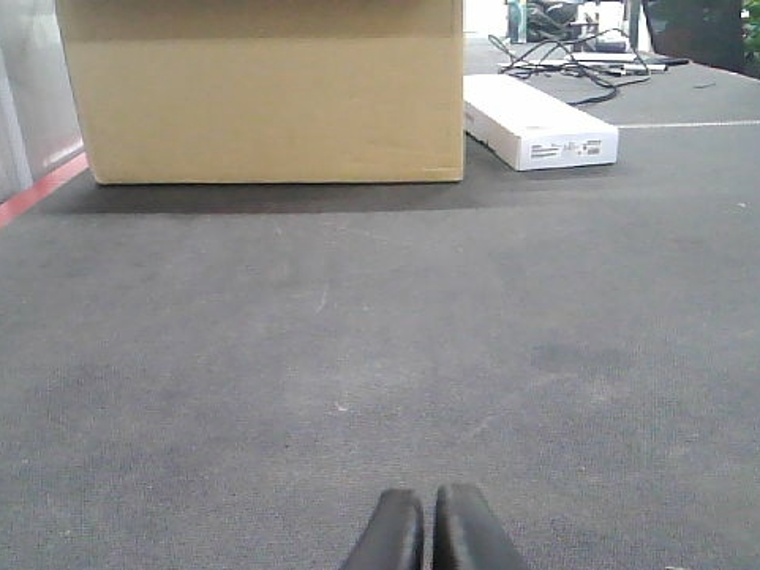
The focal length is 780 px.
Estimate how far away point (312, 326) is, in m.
0.60
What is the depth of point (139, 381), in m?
0.51
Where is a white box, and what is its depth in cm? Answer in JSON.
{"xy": [533, 138], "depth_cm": 88.4}
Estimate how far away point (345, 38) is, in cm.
79.4
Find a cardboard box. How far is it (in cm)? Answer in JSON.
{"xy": [195, 90], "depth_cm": 80.9}
